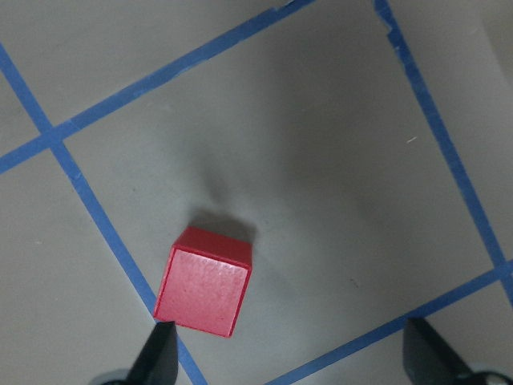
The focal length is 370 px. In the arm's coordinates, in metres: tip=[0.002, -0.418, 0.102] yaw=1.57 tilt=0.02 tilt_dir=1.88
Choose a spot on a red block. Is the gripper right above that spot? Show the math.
Red block: pixel (207, 273)
Where the gripper would land: (273, 256)
Error right in the image ≈ -0.042 m
Error up in the image ≈ 0.006 m, after correcting for the viewing angle (in raw pixels, the point is below the landing spot)
Image right, in the arm's axes = (cos(yaw), sin(yaw)) = (cos(1.57), sin(1.57)) = (0.001, 1.000)
Image up, in the arm's axes = (-sin(yaw), cos(yaw)) = (-1.000, 0.001)
Move = error right × image right + error up × image up = -0.042 × (0.001, 1.000) + 0.006 × (-1.000, 0.001) = (-0.006, -0.042) m
New position = tip + move = (0.002, -0.418) + (-0.006, -0.042) = (-0.004, -0.460) m
Length of the move = √((-0.006)² + (-0.042)²) = 0.042 m
Lined up (within 0.02 m)? 0.042 ≥ 0.02, so no
